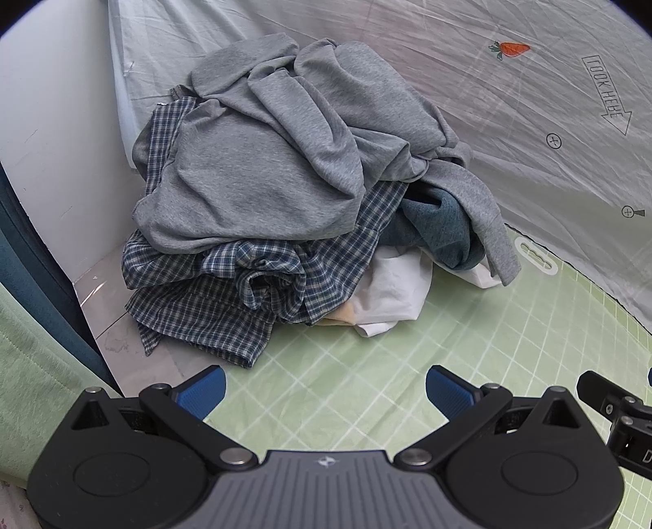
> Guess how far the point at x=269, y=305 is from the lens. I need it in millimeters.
327 mm
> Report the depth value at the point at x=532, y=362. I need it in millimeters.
332 mm
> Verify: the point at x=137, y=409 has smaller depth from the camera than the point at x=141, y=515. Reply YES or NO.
NO
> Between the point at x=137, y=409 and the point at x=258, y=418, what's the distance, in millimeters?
235 mm
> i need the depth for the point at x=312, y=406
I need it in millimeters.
305 mm
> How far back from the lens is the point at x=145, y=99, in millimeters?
291 mm
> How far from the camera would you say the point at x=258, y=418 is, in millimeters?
295 mm
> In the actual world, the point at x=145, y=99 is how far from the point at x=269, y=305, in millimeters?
331 mm
